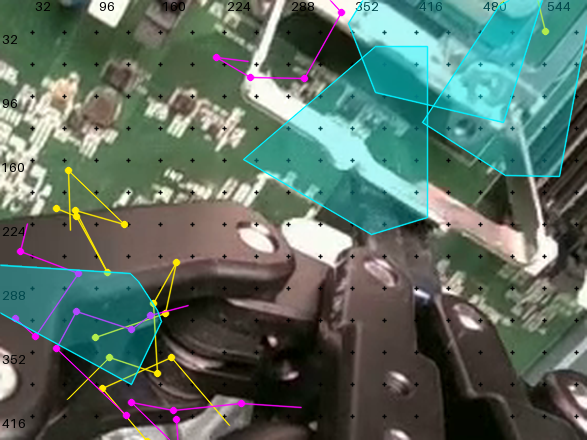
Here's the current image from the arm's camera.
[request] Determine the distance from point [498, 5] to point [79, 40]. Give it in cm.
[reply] 9.6 centimeters
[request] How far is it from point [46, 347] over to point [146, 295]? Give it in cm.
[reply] 2.1 centimeters
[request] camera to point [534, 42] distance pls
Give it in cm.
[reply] 19.2 centimeters
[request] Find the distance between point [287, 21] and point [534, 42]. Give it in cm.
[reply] 5.8 centimeters
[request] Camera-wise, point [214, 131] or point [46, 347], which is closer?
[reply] point [46, 347]
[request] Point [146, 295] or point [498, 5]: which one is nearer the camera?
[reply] point [146, 295]
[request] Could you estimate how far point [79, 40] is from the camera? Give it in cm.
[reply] 19.6 centimeters
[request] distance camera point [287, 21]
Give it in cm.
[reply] 19.2 centimeters
